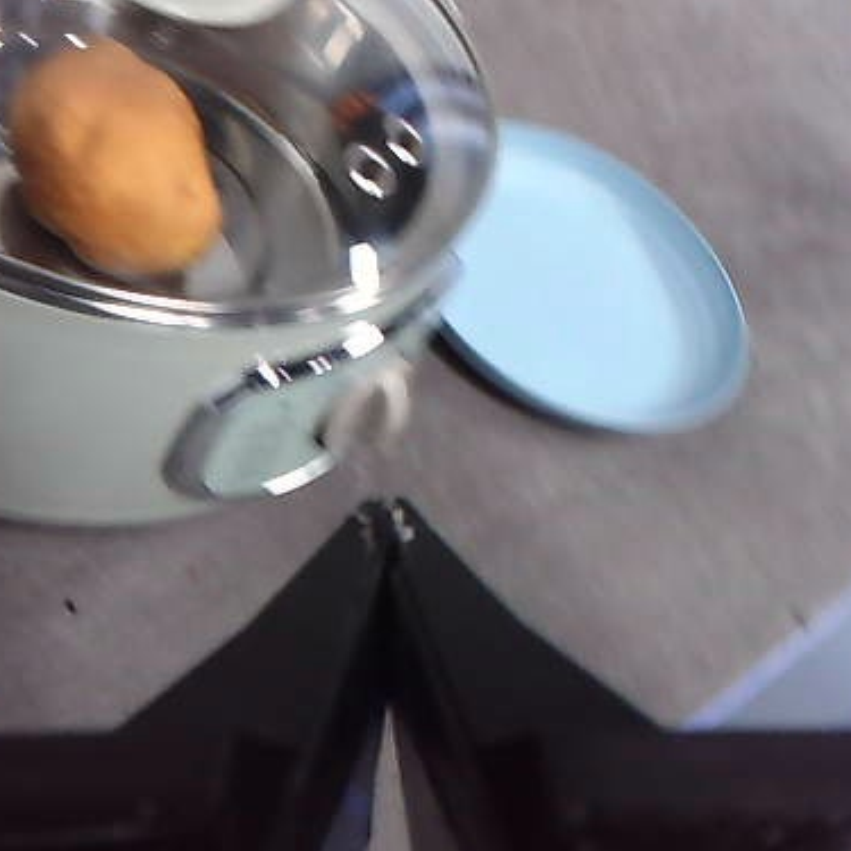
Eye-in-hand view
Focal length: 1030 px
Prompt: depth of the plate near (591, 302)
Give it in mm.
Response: around 541 millimeters

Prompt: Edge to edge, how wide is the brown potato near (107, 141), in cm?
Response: around 6 centimeters

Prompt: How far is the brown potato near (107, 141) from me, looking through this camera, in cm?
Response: around 34 centimeters

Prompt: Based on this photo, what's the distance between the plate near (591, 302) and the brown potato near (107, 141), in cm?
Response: around 29 centimeters

